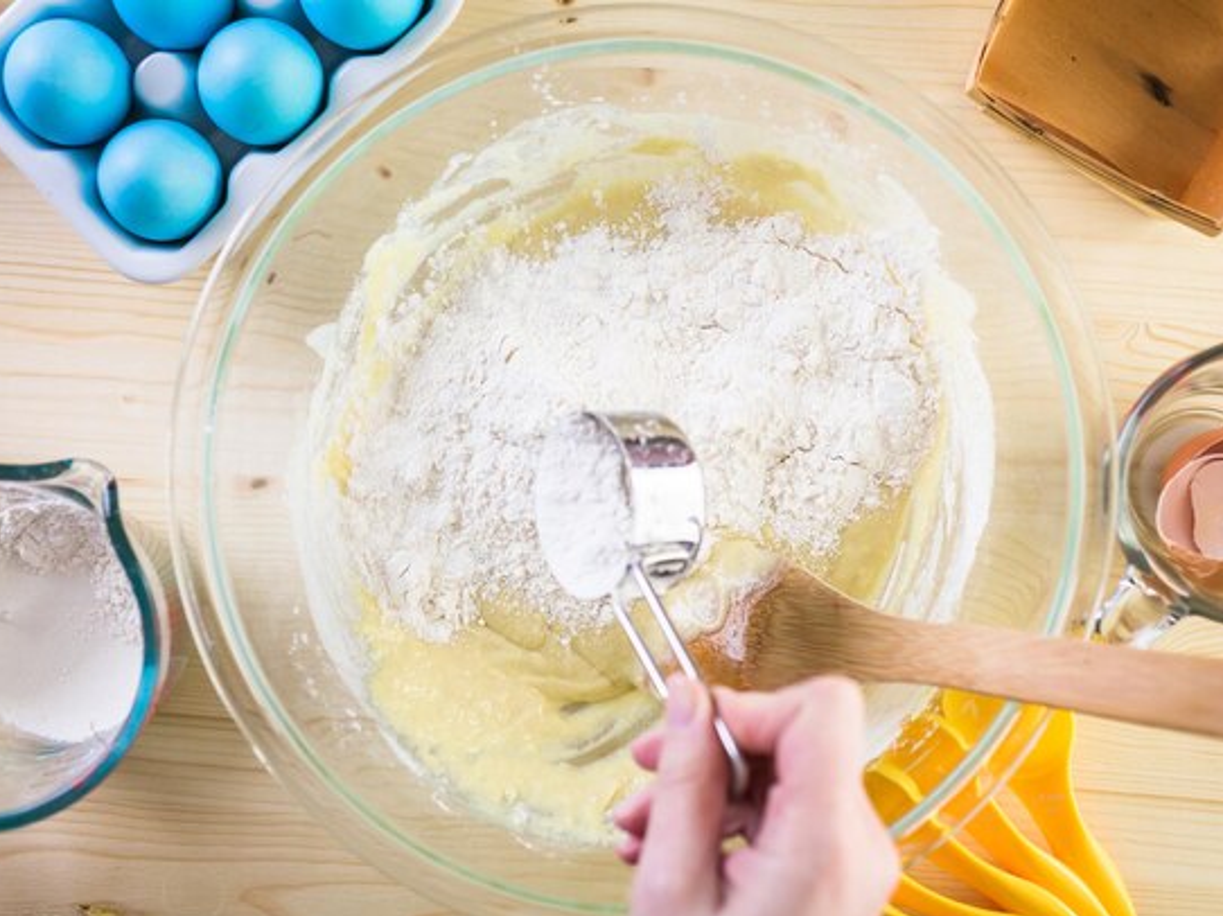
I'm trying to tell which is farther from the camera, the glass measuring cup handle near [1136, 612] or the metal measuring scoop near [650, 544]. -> glass measuring cup handle
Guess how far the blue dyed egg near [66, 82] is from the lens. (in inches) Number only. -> 22.7
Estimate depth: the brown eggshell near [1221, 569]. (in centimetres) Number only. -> 60.0
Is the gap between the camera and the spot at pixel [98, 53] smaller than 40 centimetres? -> no
